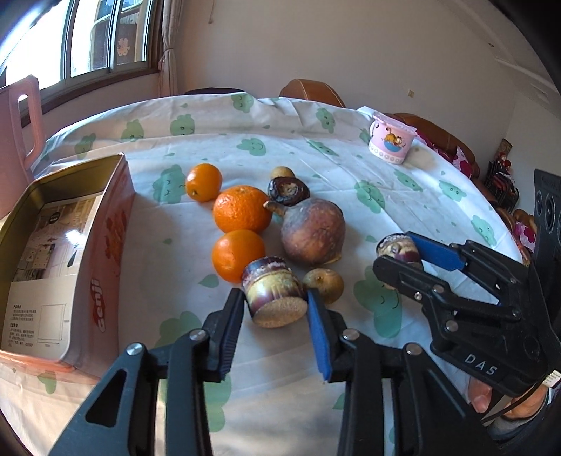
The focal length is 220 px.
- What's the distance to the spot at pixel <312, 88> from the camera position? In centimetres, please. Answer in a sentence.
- The camera sees the spot at pixel <312, 88> at a depth of 115.0 centimetres.
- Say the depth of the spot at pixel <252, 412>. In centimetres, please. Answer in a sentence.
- Judging by eye, the spot at pixel <252, 412> is 8.5 centimetres from the camera.
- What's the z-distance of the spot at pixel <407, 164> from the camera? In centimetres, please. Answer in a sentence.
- The spot at pixel <407, 164> is at a depth of 39.5 centimetres.
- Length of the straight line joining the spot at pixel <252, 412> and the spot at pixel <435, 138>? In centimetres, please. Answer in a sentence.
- Measured point to point, the spot at pixel <252, 412> and the spot at pixel <435, 138> are 310.0 centimetres apart.
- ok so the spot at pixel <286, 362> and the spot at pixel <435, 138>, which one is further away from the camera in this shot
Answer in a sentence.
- From the camera's viewpoint, the farther of the spot at pixel <286, 362> and the spot at pixel <435, 138> is the spot at pixel <435, 138>.
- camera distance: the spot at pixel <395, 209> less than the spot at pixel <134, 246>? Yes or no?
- No.
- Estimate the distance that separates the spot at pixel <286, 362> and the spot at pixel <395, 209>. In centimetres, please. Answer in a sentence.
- A straight line from the spot at pixel <286, 362> to the spot at pixel <395, 209> would be 22.9 centimetres long.
